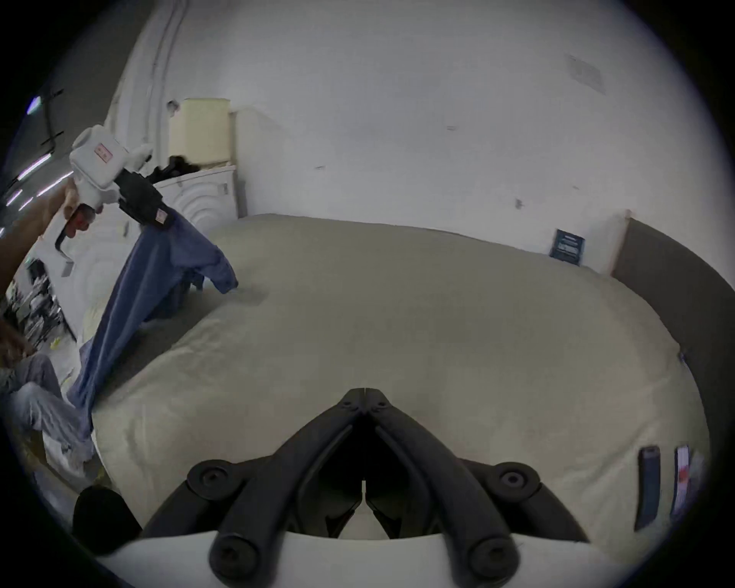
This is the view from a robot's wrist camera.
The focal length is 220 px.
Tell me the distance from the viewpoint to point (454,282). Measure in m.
The camera is 0.476 m from point (454,282).
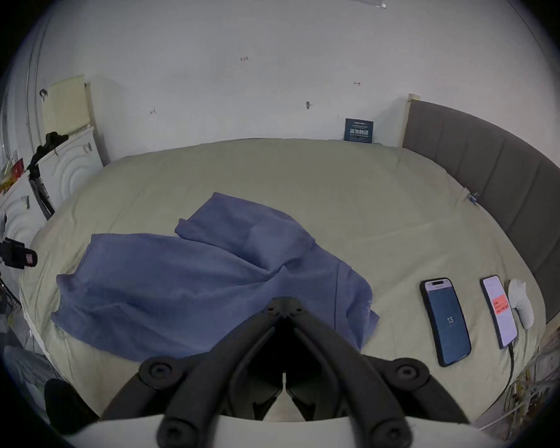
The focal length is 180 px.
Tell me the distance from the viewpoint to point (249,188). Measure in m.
The camera is 0.460 m from point (249,188).
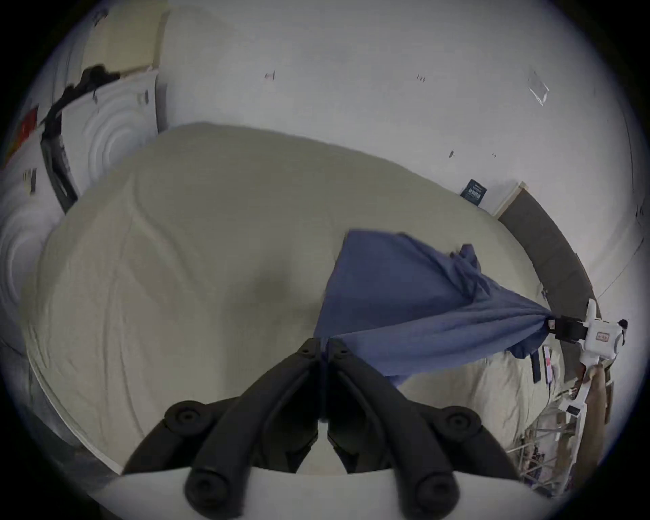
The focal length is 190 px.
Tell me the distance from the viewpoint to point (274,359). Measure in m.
The camera is 0.212 m from point (274,359).
